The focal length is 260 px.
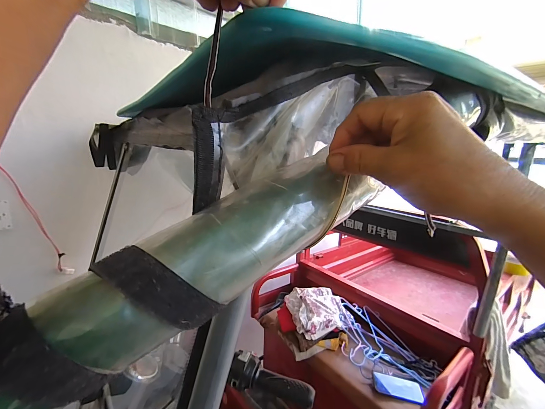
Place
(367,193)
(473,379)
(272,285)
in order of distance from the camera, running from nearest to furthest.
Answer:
(367,193) → (473,379) → (272,285)

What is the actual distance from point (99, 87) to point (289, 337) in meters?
1.240

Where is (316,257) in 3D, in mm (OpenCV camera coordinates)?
(281, 339, 1639)

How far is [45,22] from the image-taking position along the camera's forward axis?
0.319ft

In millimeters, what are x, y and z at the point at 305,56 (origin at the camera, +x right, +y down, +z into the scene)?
(29, -132, 231)

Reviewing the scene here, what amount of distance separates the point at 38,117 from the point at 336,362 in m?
1.385

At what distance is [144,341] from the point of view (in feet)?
0.491

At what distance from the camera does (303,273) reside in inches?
62.09

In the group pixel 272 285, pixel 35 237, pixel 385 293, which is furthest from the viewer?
pixel 385 293

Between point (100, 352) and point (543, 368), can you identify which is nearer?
point (100, 352)

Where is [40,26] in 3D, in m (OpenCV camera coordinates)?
(-0.086, -0.066, 0.096)

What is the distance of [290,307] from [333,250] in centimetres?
74.6

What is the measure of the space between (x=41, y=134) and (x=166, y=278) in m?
1.029

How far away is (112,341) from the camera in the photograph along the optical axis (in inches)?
5.51

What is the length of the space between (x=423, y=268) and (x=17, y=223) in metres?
2.599

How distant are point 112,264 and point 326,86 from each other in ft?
0.762

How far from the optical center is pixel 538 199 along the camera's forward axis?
0.451ft

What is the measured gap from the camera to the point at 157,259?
0.155 m

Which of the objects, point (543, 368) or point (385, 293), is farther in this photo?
point (385, 293)

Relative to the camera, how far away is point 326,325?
42.91 inches

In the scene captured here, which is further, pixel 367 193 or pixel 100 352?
pixel 367 193

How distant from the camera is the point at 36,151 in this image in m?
0.850

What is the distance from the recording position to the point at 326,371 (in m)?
0.988
